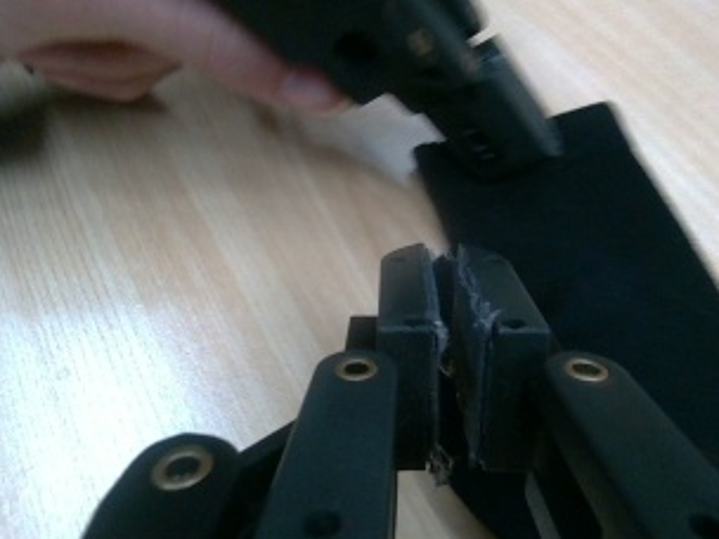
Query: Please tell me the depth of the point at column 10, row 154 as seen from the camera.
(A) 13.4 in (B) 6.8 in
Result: (B)
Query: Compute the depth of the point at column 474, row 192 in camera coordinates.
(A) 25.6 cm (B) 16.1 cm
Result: (B)
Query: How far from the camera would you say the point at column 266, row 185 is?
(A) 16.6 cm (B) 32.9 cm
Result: (A)
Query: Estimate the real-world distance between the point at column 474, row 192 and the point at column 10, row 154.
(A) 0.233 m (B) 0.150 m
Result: (B)
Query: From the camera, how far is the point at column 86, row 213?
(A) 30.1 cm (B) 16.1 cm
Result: (B)
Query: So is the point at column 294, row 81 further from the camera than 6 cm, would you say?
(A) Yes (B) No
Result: (A)
